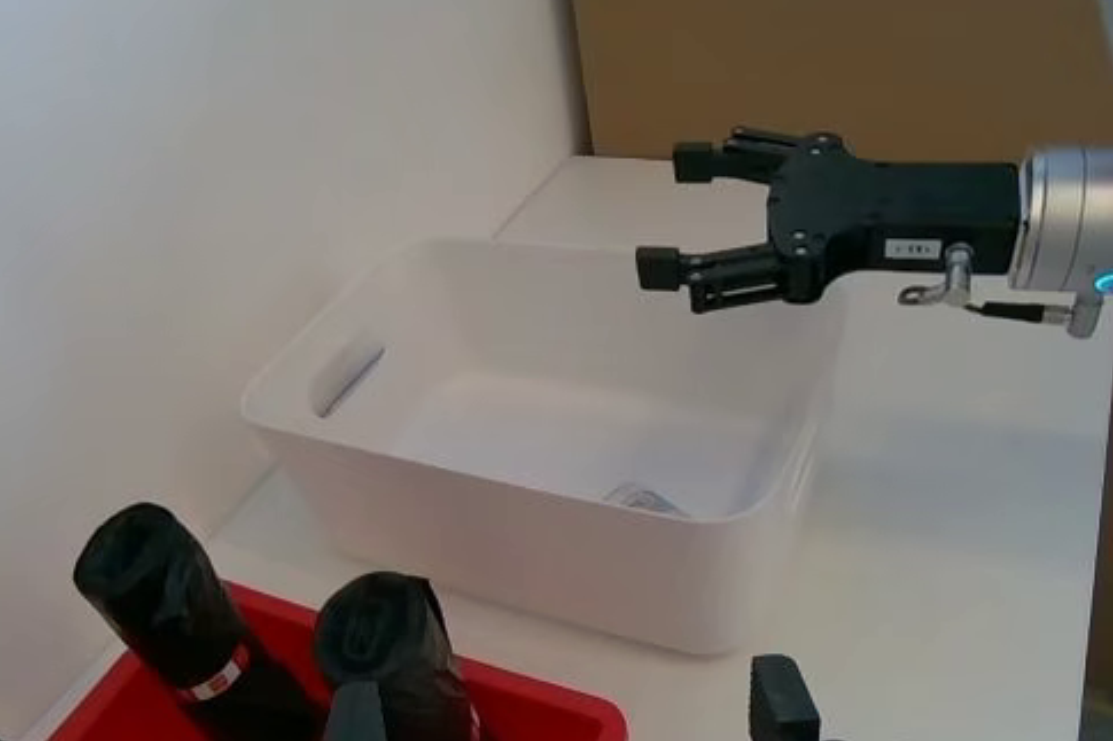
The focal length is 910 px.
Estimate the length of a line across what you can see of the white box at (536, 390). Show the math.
Physical span ~ 21.8 cm
Opposite edges: (492, 600), (566, 248)
Span in the image = sqrt((566 - 492)**2 + (600 - 248)**2) = 360 px
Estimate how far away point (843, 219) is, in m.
0.367
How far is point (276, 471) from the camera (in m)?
0.629
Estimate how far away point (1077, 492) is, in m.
0.492
